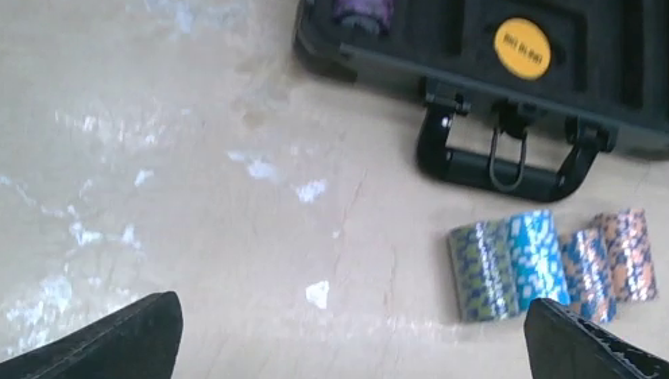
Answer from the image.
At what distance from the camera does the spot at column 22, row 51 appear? It's about 377 mm away.
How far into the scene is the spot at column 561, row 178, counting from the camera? Approximately 429 mm.
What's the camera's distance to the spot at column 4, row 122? It's about 364 mm away.
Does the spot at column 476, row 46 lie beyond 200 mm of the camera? yes
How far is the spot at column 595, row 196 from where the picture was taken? The camera is 464 mm from the spot at column 595, row 196.
